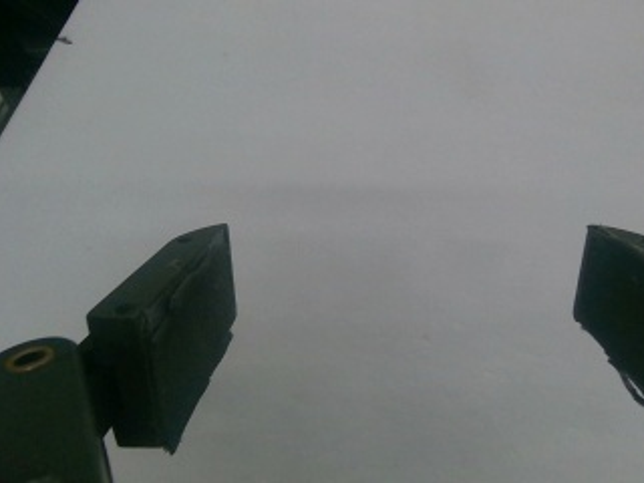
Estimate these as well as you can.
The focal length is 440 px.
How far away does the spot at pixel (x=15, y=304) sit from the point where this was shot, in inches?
It's about 5.8 inches away.
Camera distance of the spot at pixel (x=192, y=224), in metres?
About 0.165 metres.
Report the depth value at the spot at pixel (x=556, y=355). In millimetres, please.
It's about 137 millimetres away.
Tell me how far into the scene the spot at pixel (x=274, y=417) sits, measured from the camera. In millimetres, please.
I'd estimate 126 millimetres.
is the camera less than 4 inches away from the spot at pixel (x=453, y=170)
no
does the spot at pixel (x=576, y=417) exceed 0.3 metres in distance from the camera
no
